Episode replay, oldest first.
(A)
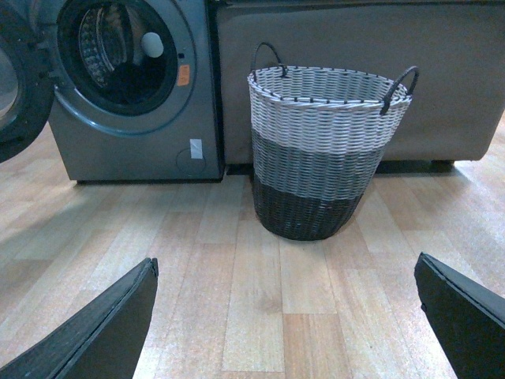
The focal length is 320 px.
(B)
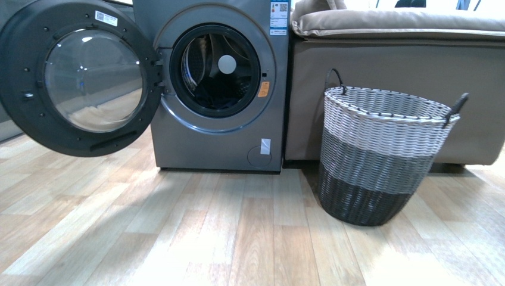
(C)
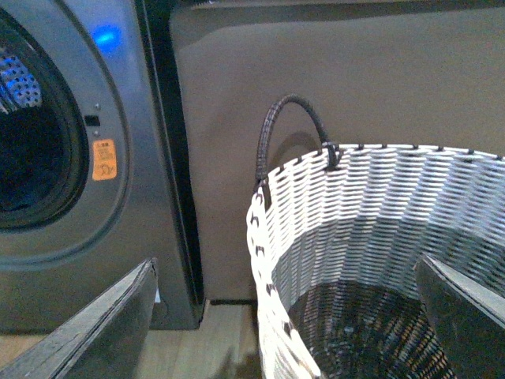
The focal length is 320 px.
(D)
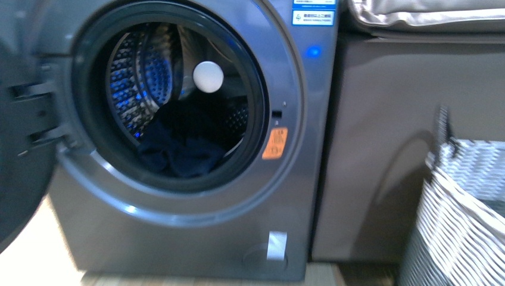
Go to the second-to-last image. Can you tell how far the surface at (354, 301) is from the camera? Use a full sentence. Relative to the camera, the surface at (354, 301) sits at a depth of 482 mm.
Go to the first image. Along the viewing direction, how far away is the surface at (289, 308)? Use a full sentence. The estimated depth of the surface at (289, 308) from the camera is 707 mm.
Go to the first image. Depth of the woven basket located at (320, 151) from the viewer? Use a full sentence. The camera's distance to the woven basket located at (320, 151) comes out to 768 mm.
